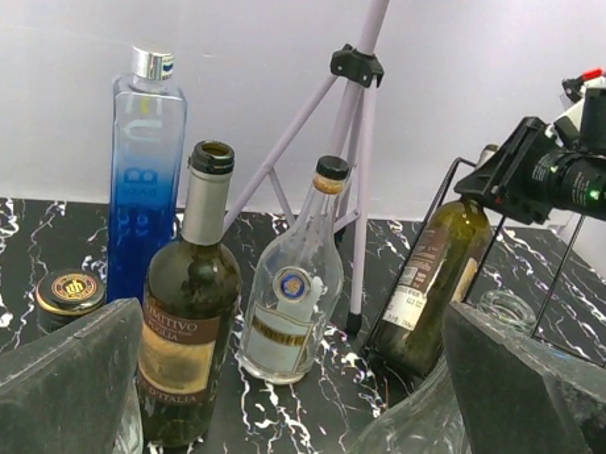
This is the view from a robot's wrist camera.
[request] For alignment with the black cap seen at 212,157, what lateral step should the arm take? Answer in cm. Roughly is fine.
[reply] left: 5 centimeters
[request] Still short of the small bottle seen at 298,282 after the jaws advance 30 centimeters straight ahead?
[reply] no
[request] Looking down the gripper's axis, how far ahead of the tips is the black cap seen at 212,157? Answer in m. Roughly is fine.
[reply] 0.18 meters
